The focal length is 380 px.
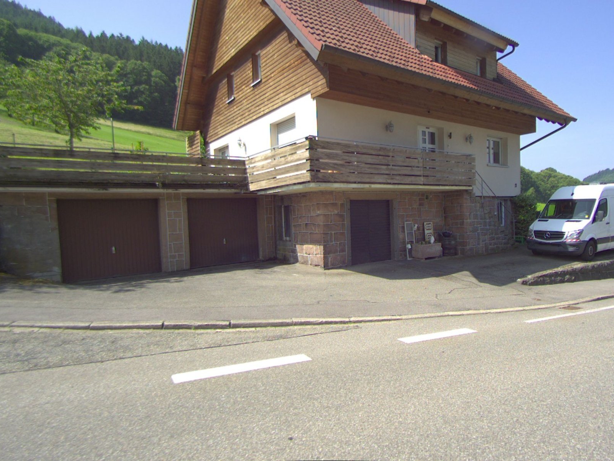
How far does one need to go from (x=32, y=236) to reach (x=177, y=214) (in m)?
3.49

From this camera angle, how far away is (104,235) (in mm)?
10991

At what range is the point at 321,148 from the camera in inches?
430

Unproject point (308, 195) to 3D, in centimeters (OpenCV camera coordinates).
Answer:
(6, -101, 1148)

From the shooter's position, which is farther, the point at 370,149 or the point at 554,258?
the point at 554,258

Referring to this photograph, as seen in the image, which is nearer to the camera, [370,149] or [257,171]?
[370,149]

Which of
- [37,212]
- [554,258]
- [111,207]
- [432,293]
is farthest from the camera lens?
[554,258]

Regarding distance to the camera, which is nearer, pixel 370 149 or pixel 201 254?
pixel 370 149

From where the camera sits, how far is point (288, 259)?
12.7m

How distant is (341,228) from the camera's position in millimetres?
11618

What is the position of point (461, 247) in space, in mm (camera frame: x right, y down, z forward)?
(5754, 628, 13736)

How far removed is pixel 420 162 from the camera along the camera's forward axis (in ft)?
38.2

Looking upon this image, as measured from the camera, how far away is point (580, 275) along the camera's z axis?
1140 cm

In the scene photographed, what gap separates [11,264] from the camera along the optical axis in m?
9.70

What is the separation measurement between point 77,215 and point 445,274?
33.2ft

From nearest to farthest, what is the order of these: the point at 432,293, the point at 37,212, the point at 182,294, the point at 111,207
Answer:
the point at 182,294
the point at 432,293
the point at 37,212
the point at 111,207

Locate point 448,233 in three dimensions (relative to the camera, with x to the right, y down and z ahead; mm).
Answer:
(5328, 106, 13894)

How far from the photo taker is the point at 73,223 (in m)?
10.6

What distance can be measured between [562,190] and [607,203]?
4.95 ft

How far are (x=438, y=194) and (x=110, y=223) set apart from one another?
11.1m

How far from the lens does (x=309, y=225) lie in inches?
452

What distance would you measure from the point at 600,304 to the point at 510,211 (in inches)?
403

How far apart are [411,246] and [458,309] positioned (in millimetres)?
5887
